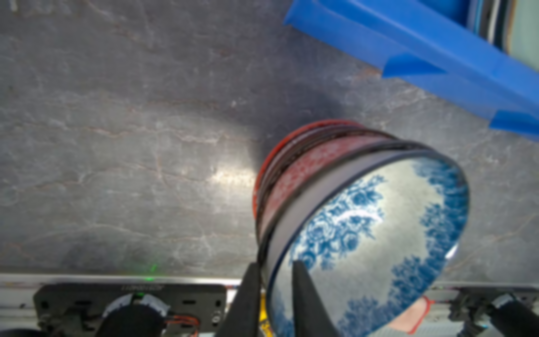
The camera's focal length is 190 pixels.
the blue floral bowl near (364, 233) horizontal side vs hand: Right
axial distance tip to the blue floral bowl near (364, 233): 4.6 cm
